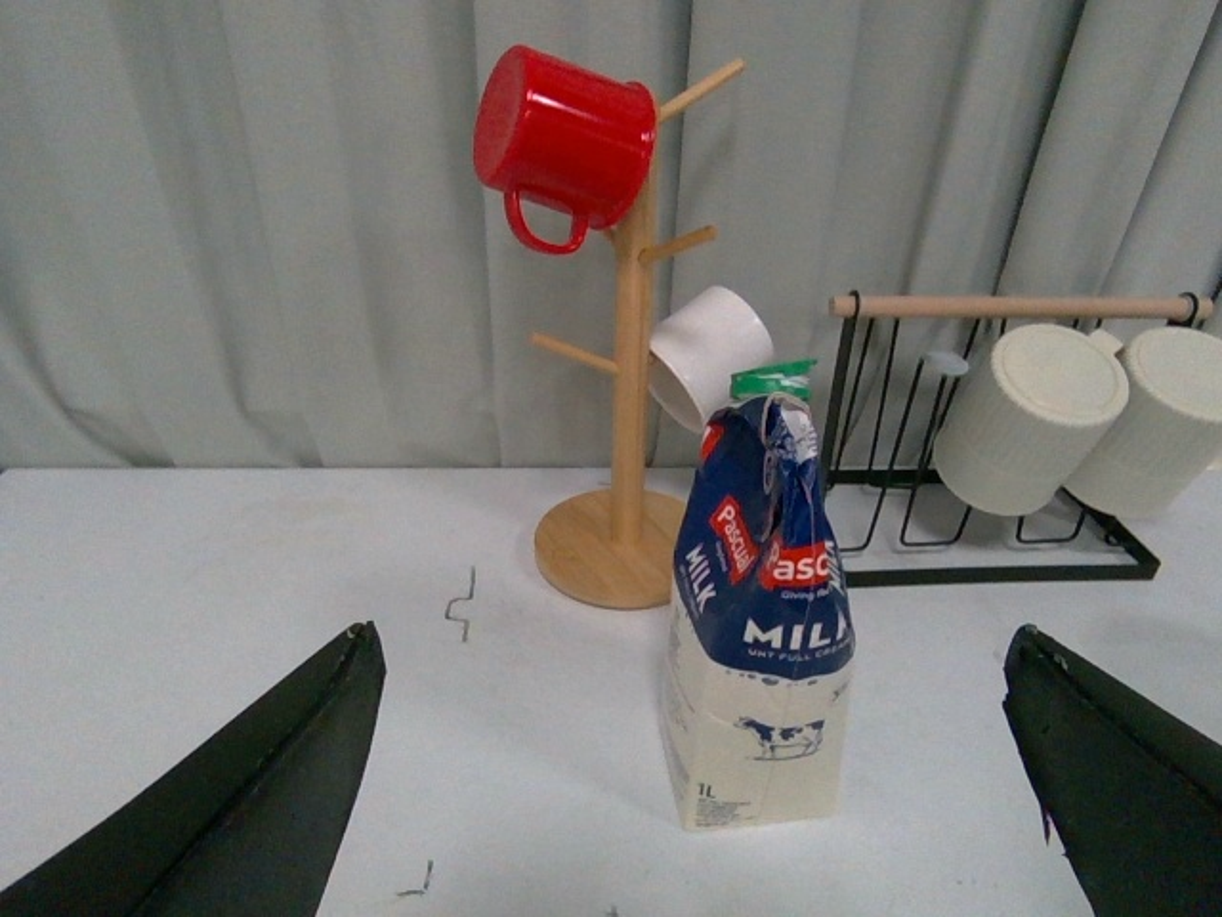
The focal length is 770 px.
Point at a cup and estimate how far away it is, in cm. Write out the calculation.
Location: (566, 134)
Opposite edges: (475, 130), (642, 184)
Span in the image = sqrt((642 - 475)^2 + (184 - 130)^2) = 176 px
Actual span ≈ 8.8 cm
Distance from the camera = focal length * actual span / span in the image = 770 * 8.8 / 176 = 38.5 cm
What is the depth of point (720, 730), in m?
0.318
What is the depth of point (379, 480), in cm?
61.5
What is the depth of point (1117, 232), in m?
0.521
